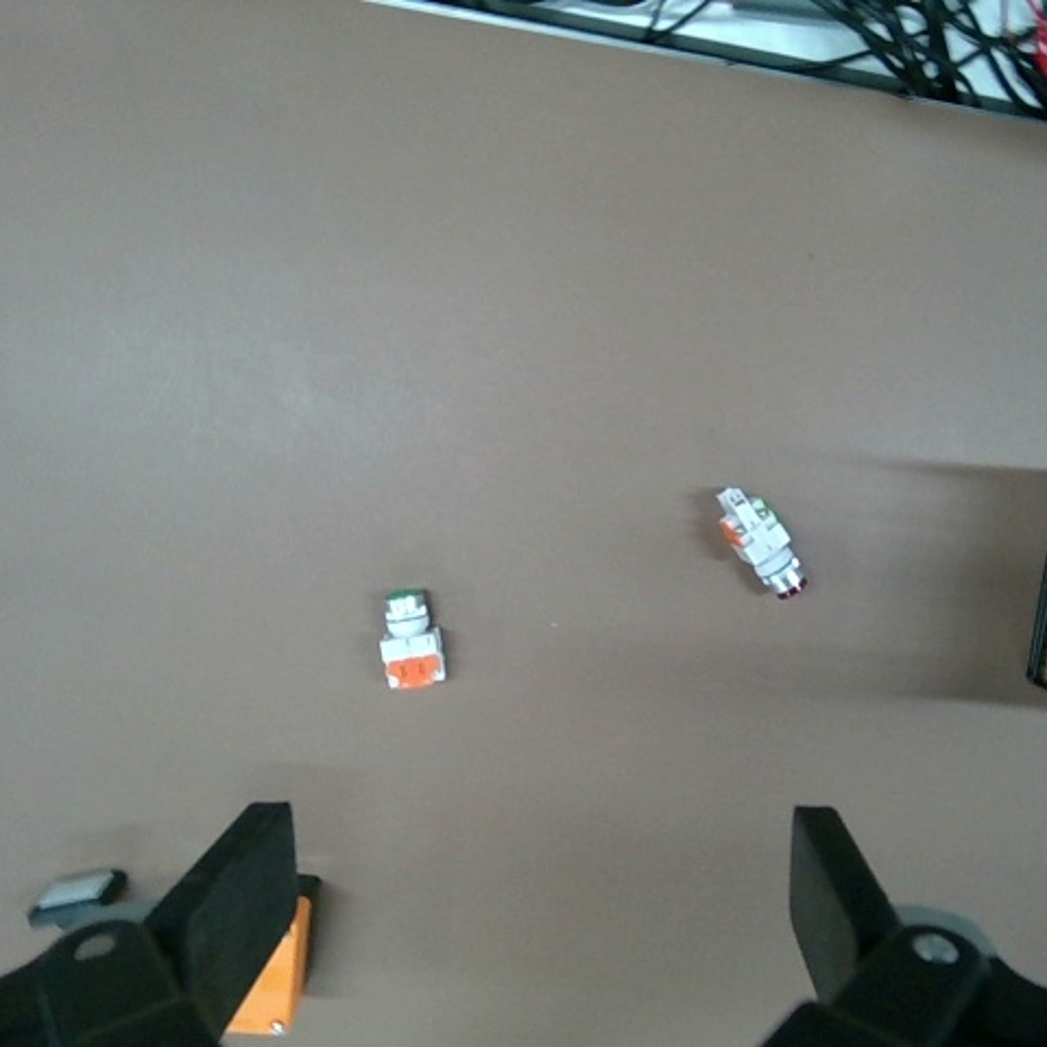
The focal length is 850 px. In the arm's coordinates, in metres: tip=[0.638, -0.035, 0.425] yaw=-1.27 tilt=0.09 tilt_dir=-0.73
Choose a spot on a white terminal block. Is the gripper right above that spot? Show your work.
White terminal block: pixel (751, 524)
Where the gripper would land: (536, 597)
Gap right in the image ≈ 0.143 m
Gap up in the image ≈ 0.049 m
Image right, in the arm's axes = (cos(yaw), sin(yaw)) = (cos(-1.27), sin(-1.27)) = (0.296, -0.955)
Image up, in the arm's axes = (-sin(yaw), cos(yaw)) = (0.955, 0.296)
Move = gap right * image right + gap up * image up = 0.143 * (0.296, -0.955) + 0.049 * (0.955, 0.296) = (0.089, -0.122) m
New position = tip + move = (0.638, -0.035) + (0.089, -0.122) = (0.727, -0.157) m
Distance to move = sqrt(0.089^2 + (-0.122)^2) = 0.151 m
Lined up (within 0.02 m)? 0.151 >= 0.02, so no
